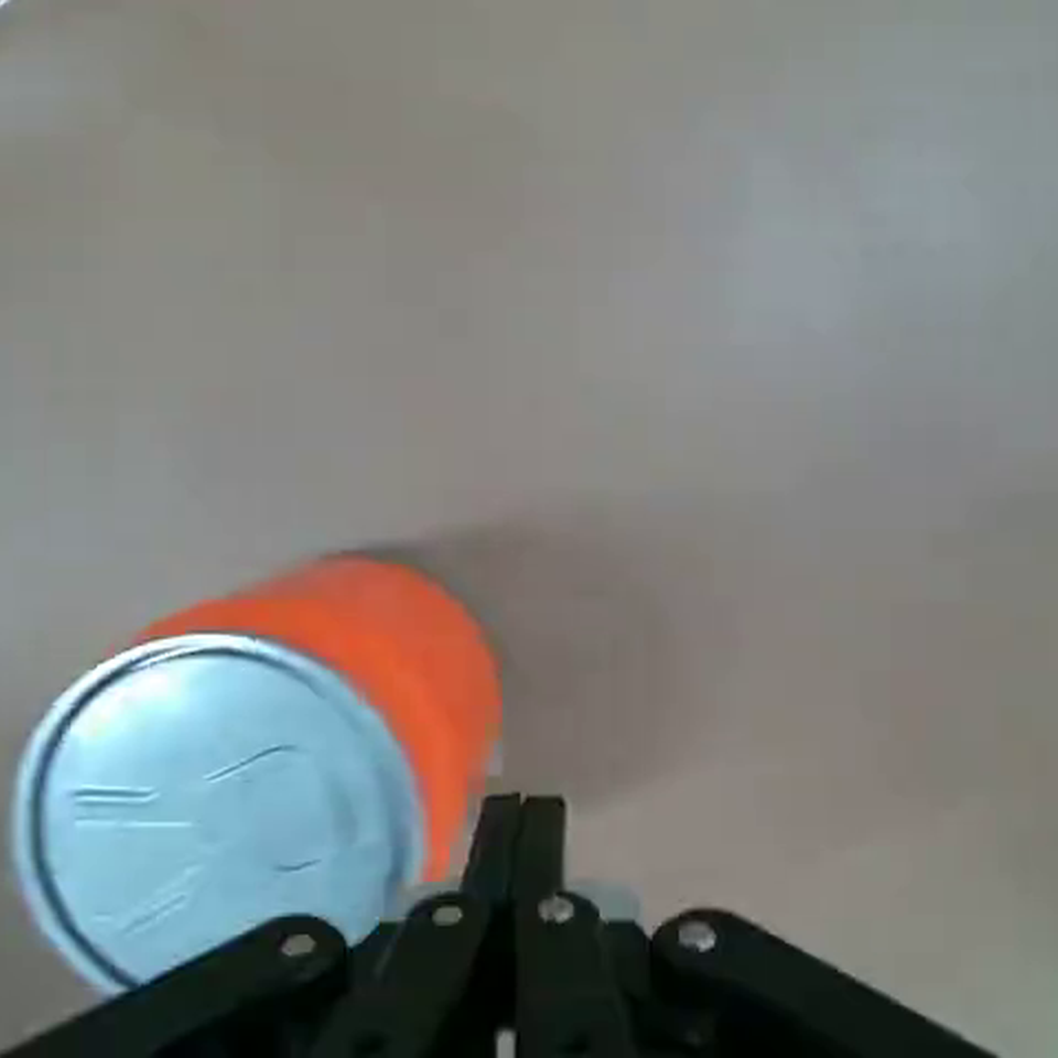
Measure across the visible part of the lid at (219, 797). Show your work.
True span ≈ 15.6 cm
Endpoints: (13, 839), (404, 761)
Span in the image = √((404 - 13)² + (839 - 761)²) = 399 px
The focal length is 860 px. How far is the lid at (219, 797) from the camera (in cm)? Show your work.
Distance = focal length · true span / span in the image = 860 · 15.6 / 399 = 33.6 cm
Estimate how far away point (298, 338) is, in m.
0.530
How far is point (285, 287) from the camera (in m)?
0.528
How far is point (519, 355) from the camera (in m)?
0.525
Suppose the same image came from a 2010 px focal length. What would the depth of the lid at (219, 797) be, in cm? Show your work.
Distance = focal length · true span / span in the image = 2010 · 15.6 / 399 = 78.6 cm
